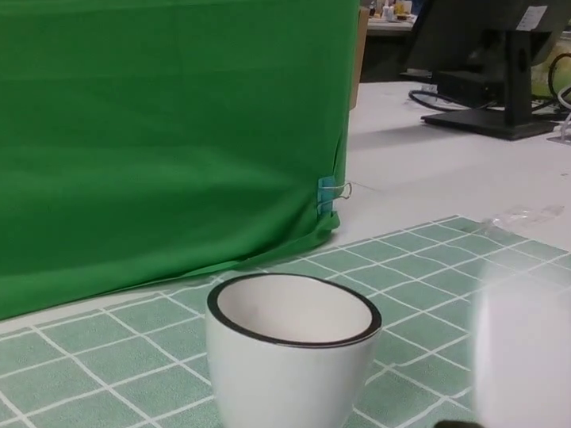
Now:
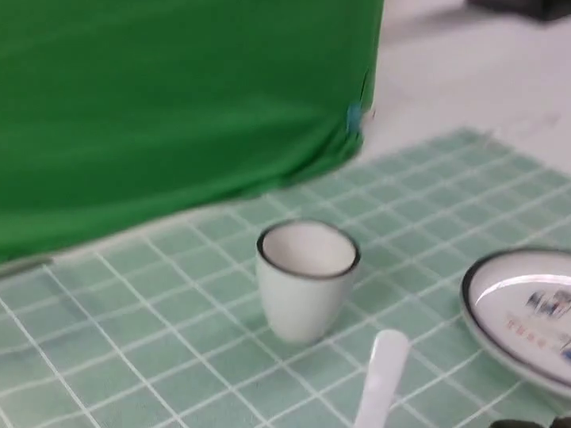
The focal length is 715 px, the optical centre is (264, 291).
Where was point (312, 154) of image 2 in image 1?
[275, 234]
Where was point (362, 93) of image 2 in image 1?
[335, 168]
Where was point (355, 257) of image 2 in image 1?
[372, 319]
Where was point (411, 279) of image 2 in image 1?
[439, 376]
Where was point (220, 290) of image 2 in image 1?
[149, 395]
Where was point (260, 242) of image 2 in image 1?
[213, 301]
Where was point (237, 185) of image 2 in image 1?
[176, 265]
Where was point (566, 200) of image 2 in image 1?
out of view
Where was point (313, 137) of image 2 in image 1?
[277, 211]
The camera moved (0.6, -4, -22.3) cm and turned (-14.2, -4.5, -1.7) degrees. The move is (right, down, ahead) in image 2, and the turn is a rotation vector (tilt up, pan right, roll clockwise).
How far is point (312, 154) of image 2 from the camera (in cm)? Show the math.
Same point in image 1: (275, 234)
Lens distortion: small
Corrected for the turn = (275, 234) rotated by (14.2, 4.5, 1.7) degrees = (338, 49)
Shift in y = 49 - 154 = -105 px
Pixels from centre = 49 - 291 = -242 px
Depth = (focal length * move down - pixels from centre * move ahead) / shift = (715 * (-4) - (-242) * (-22.3)) / (-105) = (-2860 - 5396.6) / (-105) = -8256.6 / (-105) = 78.6 cm
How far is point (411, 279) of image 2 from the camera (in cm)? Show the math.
Same point in image 1: (439, 376)
Lens distortion: small
Corrected for the turn = (439, 376) rotated by (14.2, 4.5, 1.7) degrees = (500, 204)
Shift in x = 500 - 411 = 89 px
Pixels from centre = 500 - 264 = 236 px
Depth = (focal length * move right - pixels from centre * move ahead) / shift = (715 * 0.6 - 236 * (-22.3)) / 89 = (429 - (-5262.8)) / 89 = 5691.8 / 89 = 64.0 cm
